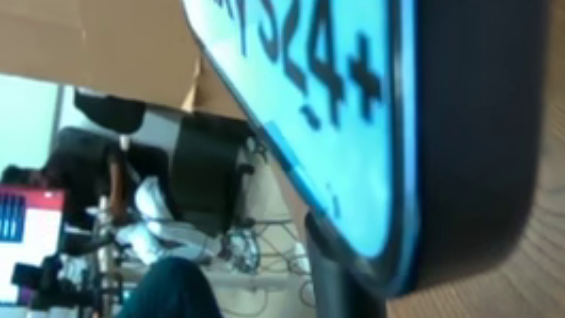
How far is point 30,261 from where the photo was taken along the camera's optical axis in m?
3.600

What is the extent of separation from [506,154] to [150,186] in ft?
11.759

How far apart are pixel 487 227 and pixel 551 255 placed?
35.2 centimetres

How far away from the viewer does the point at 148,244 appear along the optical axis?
3363 millimetres

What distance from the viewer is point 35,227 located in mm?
3624

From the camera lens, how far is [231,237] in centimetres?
344.7

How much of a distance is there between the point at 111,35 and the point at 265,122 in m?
0.741

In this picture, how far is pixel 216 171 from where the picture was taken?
357.7cm

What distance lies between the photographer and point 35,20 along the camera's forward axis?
747mm

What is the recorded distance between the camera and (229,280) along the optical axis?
10.429ft

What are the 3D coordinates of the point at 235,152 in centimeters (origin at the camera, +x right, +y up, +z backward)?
(-22.3, 3.1, -358.2)

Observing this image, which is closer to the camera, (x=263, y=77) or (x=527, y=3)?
(x=527, y=3)

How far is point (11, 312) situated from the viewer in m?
3.880

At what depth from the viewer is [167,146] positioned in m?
3.671

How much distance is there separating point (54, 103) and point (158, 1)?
3255mm

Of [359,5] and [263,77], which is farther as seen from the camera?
[263,77]

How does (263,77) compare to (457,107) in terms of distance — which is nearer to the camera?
(457,107)

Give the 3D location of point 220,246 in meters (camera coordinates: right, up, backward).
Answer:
(-0.281, -0.419, -3.370)

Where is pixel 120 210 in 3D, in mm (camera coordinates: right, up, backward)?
(-779, -254, -3538)

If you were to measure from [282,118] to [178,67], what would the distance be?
759 mm
